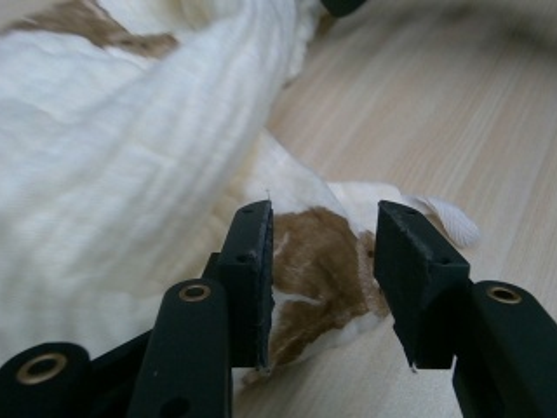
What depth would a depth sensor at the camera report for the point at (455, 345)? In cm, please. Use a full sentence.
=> From the viewpoint of this photo, the point at (455, 345) is 7.1 centimeters away.
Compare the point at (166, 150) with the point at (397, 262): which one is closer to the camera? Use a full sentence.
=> For the point at (166, 150) versus the point at (397, 262), closer to the camera is the point at (397, 262).
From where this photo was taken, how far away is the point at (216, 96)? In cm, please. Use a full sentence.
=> The point at (216, 96) appears at a camera distance of 13.2 centimeters.
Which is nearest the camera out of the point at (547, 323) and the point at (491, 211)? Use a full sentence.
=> Depth-wise, of the point at (547, 323) and the point at (491, 211), the nearer is the point at (547, 323).
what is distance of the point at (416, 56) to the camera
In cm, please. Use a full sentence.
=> The z-distance from the camera to the point at (416, 56) is 21.5 centimeters.
